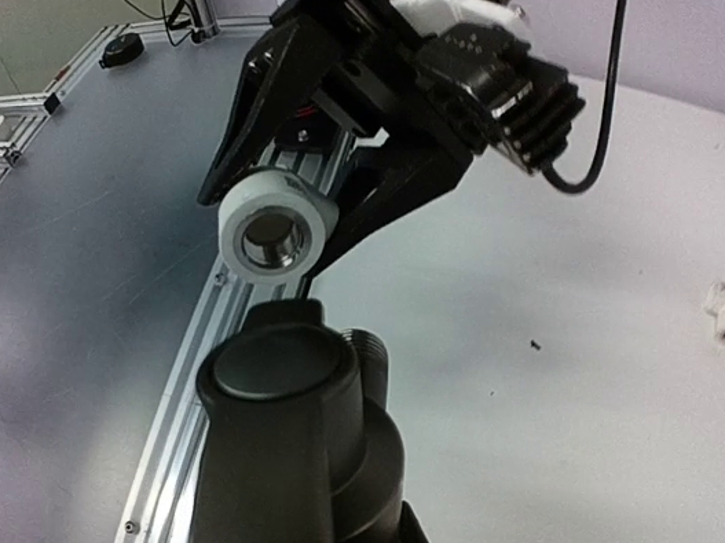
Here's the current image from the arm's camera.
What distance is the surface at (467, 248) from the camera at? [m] 0.462 m
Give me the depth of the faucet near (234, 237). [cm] 16.3 cm
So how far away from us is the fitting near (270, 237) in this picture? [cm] 17.3 cm
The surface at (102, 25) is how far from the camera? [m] 1.133 m
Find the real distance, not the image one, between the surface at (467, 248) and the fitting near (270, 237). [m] 0.320 m
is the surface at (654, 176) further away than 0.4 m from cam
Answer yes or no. yes
